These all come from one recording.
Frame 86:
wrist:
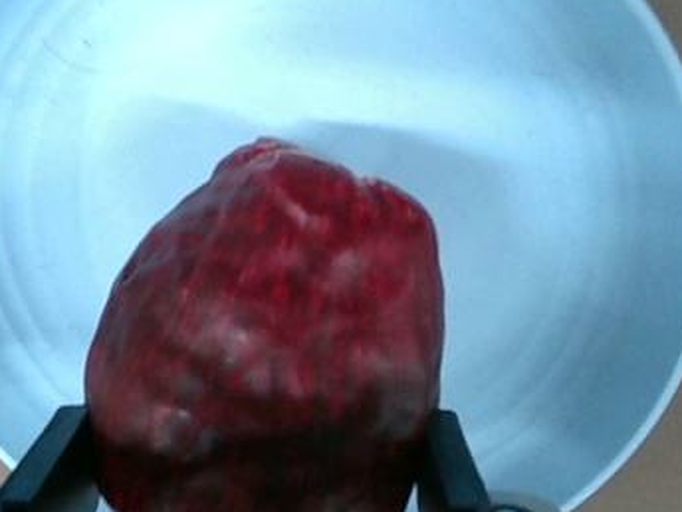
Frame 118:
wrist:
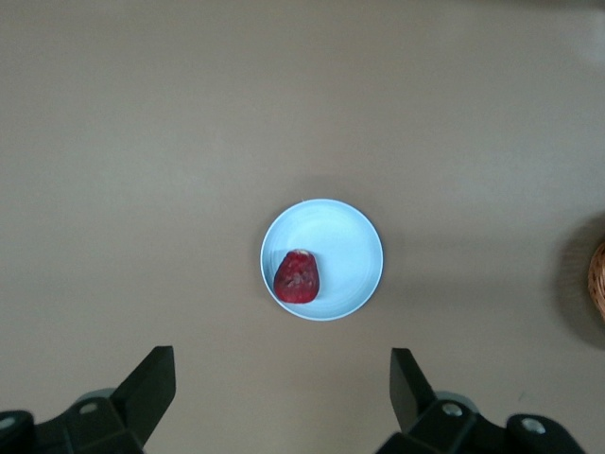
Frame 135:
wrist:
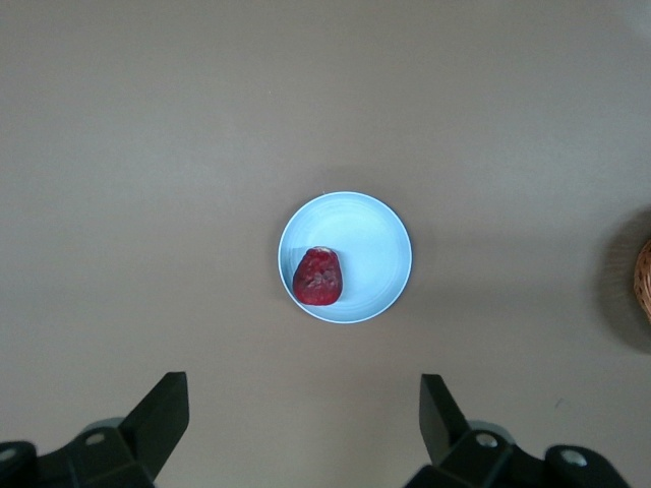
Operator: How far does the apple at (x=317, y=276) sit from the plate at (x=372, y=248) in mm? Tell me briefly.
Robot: Just about 108 millimeters.
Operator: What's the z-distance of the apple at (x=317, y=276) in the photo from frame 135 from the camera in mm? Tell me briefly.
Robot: Maybe 543 millimeters.
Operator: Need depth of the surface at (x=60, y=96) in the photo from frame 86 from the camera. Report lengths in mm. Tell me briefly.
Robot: Roughly 185 millimeters from the viewpoint.
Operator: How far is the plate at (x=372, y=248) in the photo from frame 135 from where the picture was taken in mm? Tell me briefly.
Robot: Somewhere near 603 millimeters.
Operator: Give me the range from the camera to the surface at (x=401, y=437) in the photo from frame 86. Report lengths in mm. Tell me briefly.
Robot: 136 millimeters or so.
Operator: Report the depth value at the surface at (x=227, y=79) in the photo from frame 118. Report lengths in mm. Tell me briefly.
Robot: Estimated at 595 millimeters.
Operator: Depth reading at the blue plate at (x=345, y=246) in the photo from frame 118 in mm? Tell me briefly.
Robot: That's 610 millimeters.
